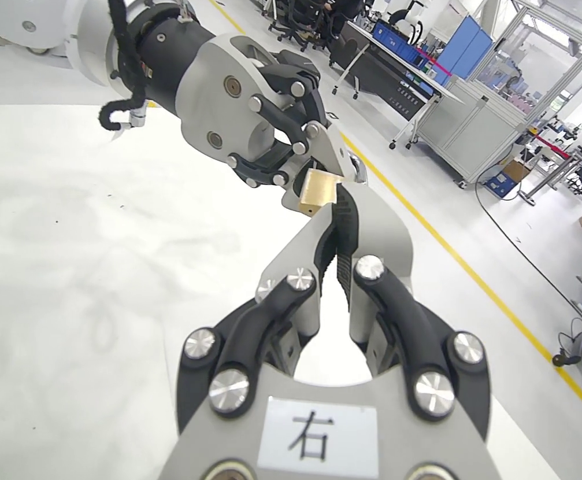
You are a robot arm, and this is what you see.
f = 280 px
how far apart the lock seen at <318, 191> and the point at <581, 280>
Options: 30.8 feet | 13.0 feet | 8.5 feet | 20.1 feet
13.0 feet
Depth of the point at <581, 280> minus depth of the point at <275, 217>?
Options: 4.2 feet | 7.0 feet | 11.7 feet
7.0 feet
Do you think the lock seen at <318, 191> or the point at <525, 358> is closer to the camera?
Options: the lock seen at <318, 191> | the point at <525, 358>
the lock seen at <318, 191>
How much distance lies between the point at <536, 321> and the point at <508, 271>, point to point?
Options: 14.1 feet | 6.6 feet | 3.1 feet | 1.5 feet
1.5 feet
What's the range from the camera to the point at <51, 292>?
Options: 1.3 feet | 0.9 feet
0.9 feet
